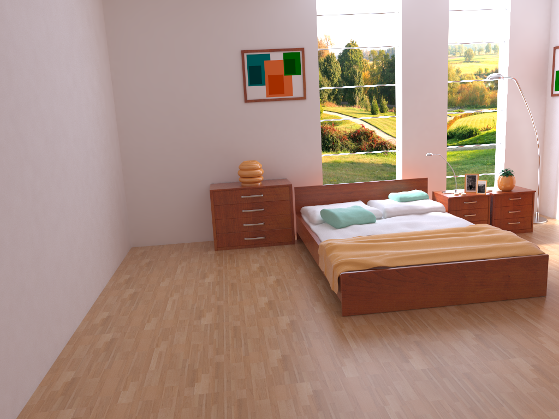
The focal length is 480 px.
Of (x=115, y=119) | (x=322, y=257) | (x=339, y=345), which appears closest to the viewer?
(x=339, y=345)

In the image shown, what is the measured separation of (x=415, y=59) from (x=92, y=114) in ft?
10.8

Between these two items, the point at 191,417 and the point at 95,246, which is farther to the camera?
the point at 95,246

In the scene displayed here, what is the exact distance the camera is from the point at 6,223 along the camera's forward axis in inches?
91.0

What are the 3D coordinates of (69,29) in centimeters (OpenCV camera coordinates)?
(-154, -132, 355)

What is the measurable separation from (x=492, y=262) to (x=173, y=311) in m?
2.20

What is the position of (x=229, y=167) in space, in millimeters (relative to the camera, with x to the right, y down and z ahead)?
(-532, -446, 5105)

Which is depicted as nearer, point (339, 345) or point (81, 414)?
point (81, 414)

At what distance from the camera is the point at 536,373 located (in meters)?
2.39

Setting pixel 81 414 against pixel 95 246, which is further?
pixel 95 246

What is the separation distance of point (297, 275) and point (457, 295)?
1.28m

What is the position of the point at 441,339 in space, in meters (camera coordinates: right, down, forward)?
(0.94, 0.75, 2.79)

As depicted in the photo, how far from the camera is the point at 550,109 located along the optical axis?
17.4ft

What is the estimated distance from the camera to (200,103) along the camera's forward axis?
4.94m

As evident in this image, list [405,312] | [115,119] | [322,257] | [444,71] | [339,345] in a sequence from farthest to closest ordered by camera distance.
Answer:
1. [444,71]
2. [115,119]
3. [322,257]
4. [405,312]
5. [339,345]

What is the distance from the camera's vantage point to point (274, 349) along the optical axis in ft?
9.11

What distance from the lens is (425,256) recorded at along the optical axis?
328 centimetres

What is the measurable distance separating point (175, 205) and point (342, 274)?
8.37 feet

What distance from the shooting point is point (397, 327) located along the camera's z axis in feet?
9.76

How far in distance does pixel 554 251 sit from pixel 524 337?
1.84 meters

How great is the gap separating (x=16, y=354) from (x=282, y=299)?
1.75 metres

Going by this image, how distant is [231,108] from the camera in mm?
4990

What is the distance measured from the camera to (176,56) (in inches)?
190
